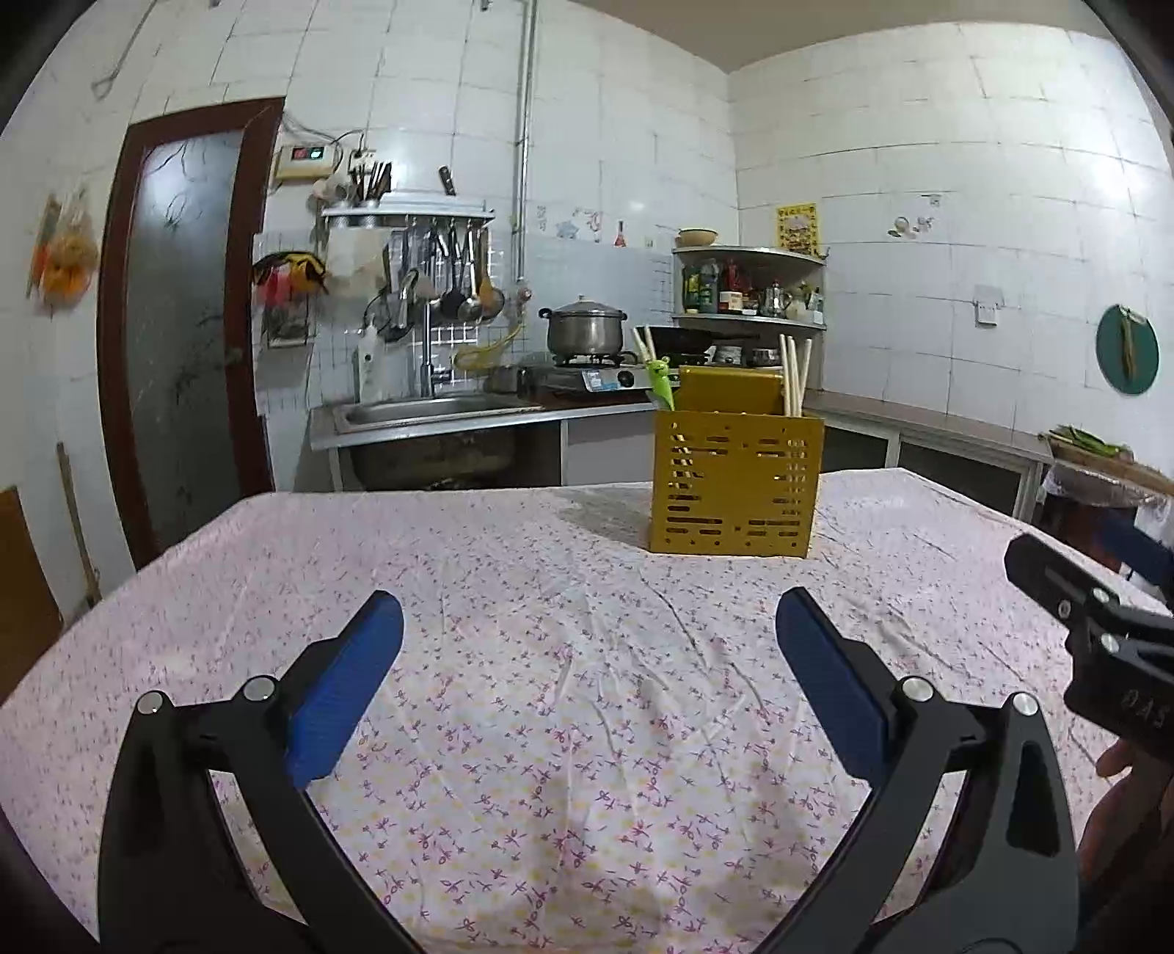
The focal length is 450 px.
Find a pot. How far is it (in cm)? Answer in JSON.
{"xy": [585, 329], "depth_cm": 135.5}
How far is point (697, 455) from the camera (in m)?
0.38
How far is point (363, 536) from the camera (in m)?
0.41
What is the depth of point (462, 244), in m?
1.36
